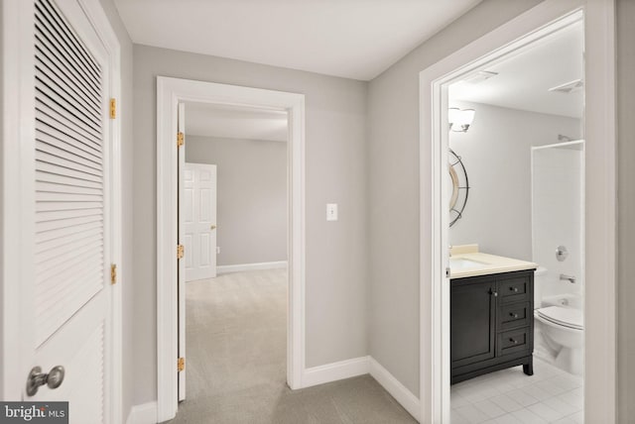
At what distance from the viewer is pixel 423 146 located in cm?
203

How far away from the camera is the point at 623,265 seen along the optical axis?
1.10 metres

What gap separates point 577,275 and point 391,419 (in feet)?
8.99

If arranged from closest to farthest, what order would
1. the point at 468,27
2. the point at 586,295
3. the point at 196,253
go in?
the point at 586,295 < the point at 468,27 < the point at 196,253

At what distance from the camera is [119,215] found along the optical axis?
1668 mm

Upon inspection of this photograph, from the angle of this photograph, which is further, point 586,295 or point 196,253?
point 196,253

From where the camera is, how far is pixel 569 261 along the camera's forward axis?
3.54m

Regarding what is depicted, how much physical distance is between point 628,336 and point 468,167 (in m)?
2.34

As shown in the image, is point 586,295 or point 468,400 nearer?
point 586,295

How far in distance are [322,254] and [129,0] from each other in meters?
1.89

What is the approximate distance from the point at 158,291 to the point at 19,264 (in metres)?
1.37

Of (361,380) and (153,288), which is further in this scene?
(361,380)

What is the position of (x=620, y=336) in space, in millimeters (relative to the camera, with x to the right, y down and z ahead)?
(1020, 419, 1112)

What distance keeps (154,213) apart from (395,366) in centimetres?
193

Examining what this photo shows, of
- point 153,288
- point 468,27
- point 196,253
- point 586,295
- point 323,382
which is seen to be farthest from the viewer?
point 196,253

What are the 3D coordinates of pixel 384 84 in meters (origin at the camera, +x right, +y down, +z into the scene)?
(0.49, -0.94, 2.43)

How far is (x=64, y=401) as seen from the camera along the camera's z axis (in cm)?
105

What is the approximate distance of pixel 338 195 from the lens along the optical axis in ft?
8.42

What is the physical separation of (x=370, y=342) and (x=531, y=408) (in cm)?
113

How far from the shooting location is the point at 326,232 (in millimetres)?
2531

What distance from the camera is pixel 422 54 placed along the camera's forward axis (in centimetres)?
203

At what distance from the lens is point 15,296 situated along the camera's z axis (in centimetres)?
76

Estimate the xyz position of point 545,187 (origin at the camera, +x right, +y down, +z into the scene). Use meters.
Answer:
(2.44, -0.26, 3.54)
